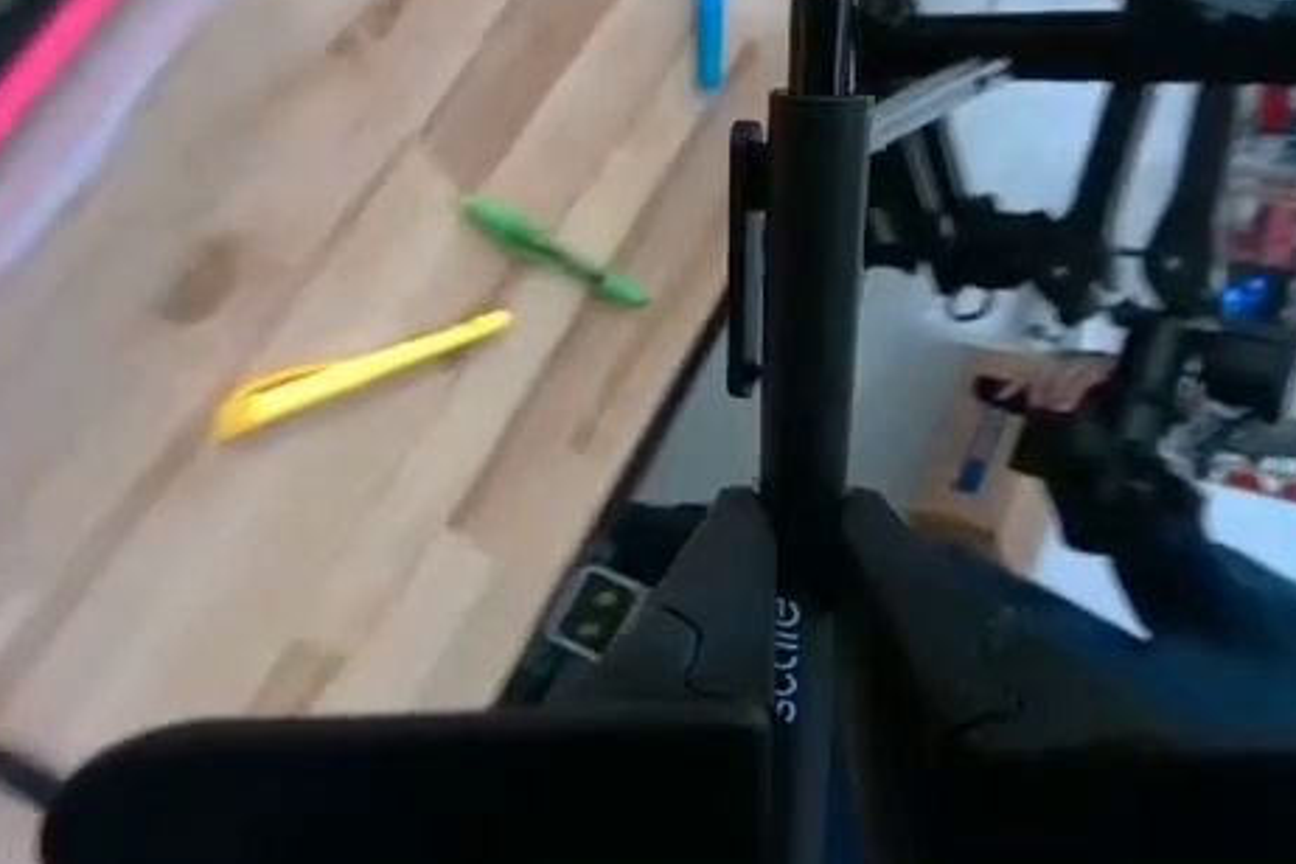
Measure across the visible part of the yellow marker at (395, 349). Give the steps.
Real size: about 12.7 cm
Opposite edges: (215, 420), (495, 311)
Size in pixels = sqrt((495 - 215)^2 + (420 - 311)^2) = 300 px
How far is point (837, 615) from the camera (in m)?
0.103
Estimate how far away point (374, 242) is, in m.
0.367
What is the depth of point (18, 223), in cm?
26.7
